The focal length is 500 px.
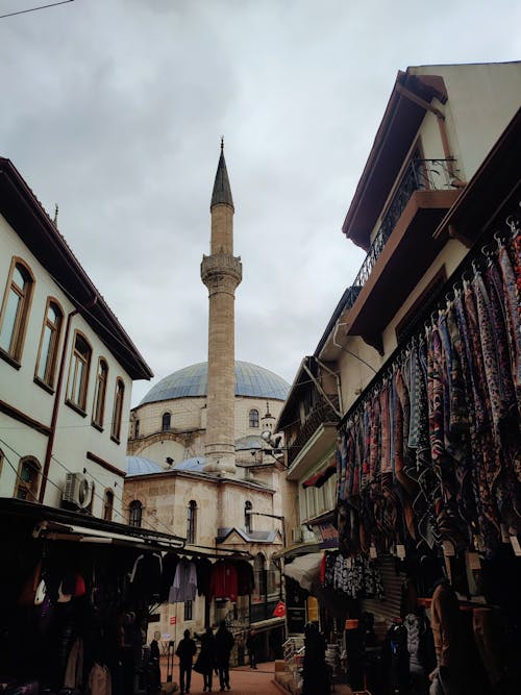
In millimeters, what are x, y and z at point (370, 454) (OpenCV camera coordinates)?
(1072, 1046, 4898)

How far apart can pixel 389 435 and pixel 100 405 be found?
1000cm

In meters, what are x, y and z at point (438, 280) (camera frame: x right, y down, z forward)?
(2.36, -0.89, 6.67)

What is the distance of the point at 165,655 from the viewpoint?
21250 millimetres

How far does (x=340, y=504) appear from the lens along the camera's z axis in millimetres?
5902

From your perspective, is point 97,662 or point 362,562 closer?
point 97,662

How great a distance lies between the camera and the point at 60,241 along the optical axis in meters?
9.66

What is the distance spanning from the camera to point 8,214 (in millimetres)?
8500

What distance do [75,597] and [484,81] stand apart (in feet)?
29.6

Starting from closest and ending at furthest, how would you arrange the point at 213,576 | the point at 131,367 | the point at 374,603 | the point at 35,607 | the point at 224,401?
1. the point at 35,607
2. the point at 374,603
3. the point at 213,576
4. the point at 131,367
5. the point at 224,401

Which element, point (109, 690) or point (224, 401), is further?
point (224, 401)

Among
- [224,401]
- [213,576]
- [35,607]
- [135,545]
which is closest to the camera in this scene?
[35,607]

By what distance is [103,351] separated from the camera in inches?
520

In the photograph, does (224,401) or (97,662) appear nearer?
(97,662)

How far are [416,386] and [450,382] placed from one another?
2.20 ft

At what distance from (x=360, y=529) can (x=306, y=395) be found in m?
9.91

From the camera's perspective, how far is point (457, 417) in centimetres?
314

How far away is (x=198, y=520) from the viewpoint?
25969mm

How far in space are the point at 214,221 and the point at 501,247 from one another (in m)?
28.3

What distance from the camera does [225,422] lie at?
2727 cm

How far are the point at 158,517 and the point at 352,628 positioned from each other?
18.5 metres

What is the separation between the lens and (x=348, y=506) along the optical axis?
227 inches

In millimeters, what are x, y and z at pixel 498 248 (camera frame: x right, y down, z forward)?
(1497, -623, 3160)
